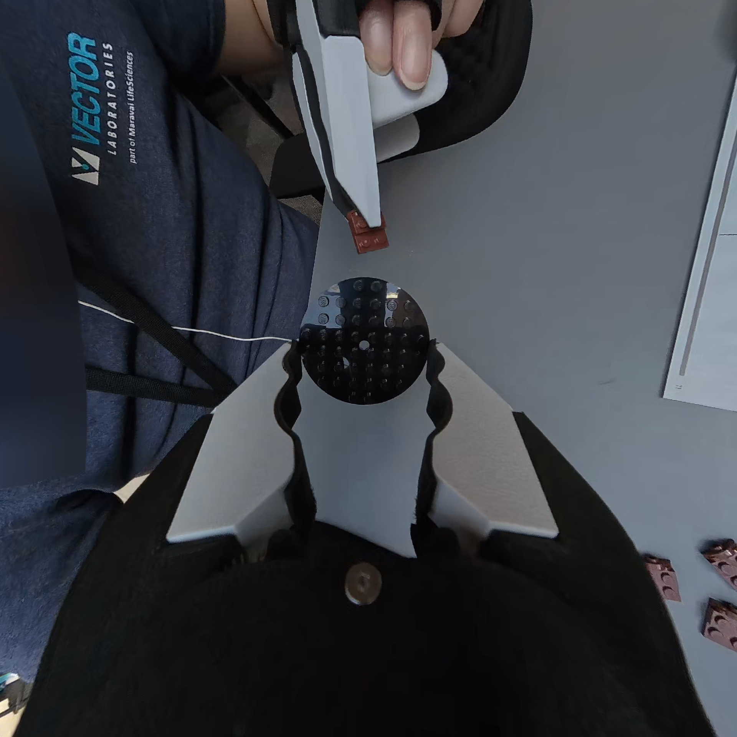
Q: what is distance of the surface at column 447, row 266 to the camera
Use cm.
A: 25
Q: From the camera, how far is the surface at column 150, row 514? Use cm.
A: 6
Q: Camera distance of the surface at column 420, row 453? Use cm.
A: 25
